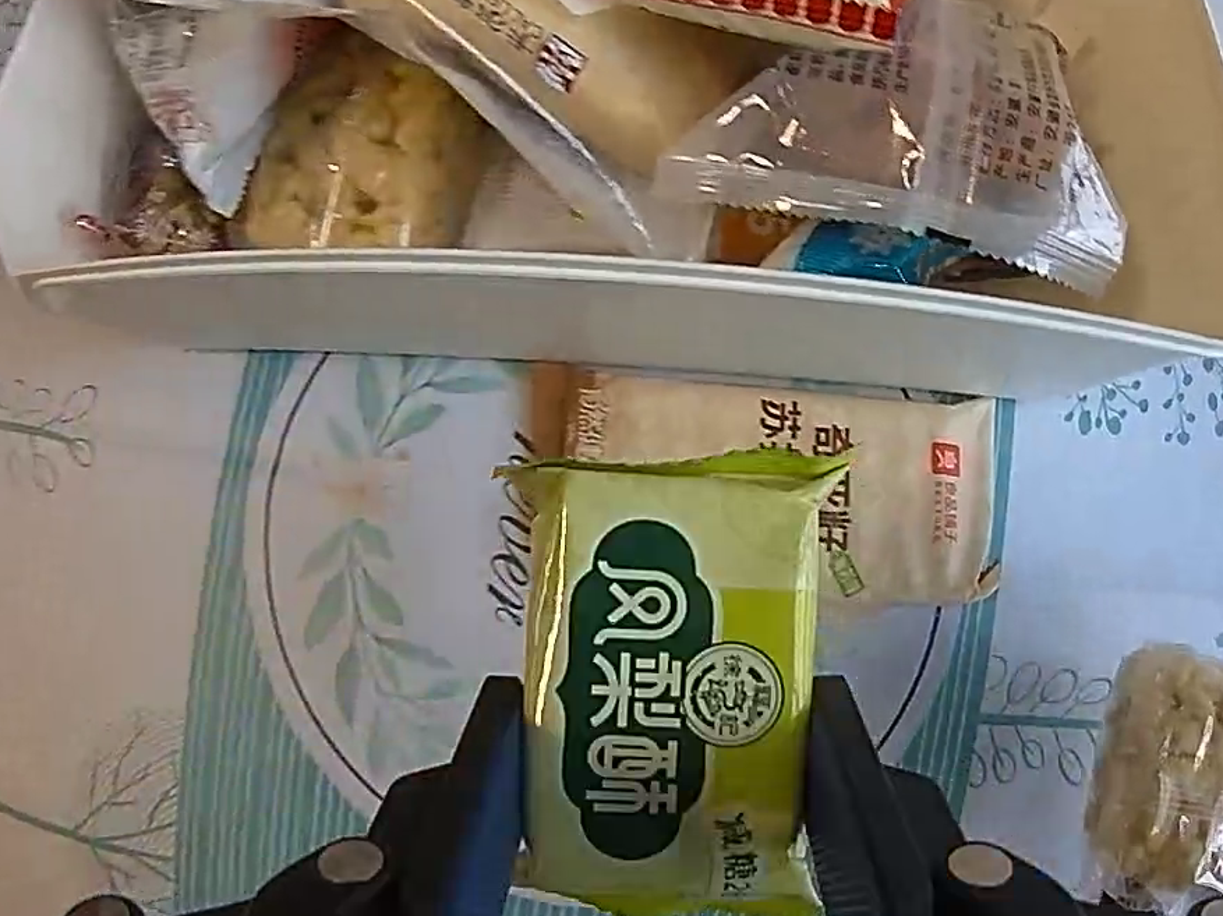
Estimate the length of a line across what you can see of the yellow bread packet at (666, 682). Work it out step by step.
Real size ≈ 3.5 cm
Edge pixels: (525, 680), (809, 685)
Apparent size = √((809 - 525)² + (685 - 680)²) = 284 px
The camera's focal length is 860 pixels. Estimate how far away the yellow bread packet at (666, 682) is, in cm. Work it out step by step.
Depth = focal length × real size / apparent size = 860 × 3.5 / 284 = 10.6 cm
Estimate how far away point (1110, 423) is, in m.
0.233
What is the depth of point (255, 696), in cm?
21.7
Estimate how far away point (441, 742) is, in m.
0.217
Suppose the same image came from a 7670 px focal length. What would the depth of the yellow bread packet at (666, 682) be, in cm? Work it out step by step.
Depth = focal length × real size / apparent size = 7670 × 3.5 / 284 = 94.5 cm
